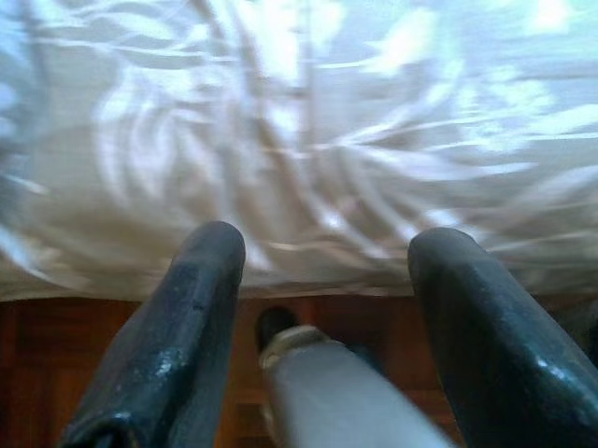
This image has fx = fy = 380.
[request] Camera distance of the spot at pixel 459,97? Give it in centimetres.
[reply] approx. 23.8 centimetres
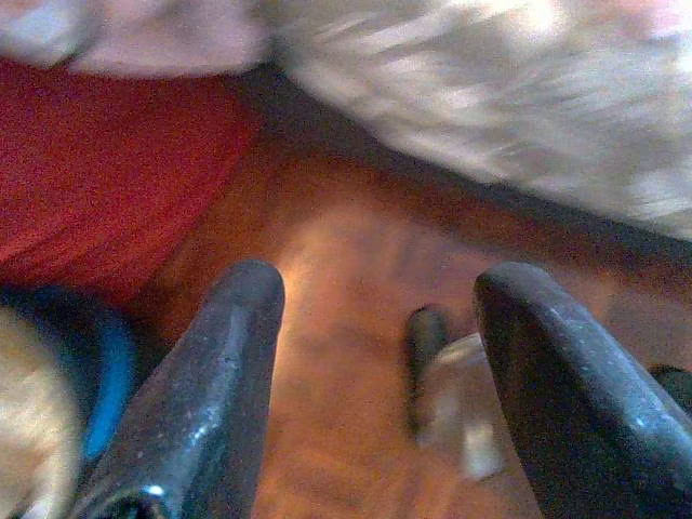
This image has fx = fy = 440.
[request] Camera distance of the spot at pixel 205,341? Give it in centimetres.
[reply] approx. 6.6 centimetres
